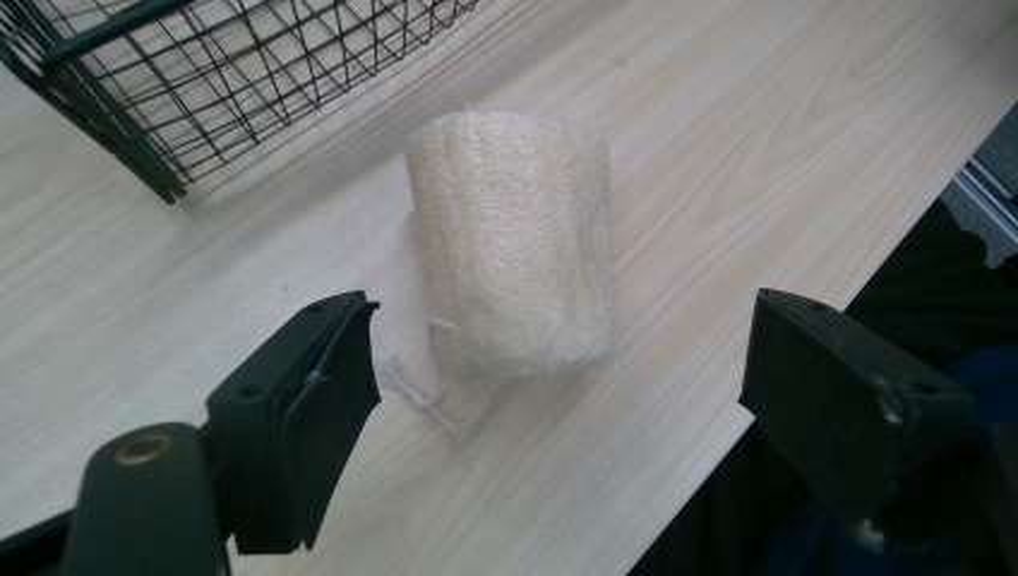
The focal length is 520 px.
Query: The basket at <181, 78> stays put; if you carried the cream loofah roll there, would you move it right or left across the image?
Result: Left.
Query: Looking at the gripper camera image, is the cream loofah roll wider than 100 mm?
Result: No.
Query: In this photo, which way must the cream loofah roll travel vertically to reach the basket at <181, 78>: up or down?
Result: Up.
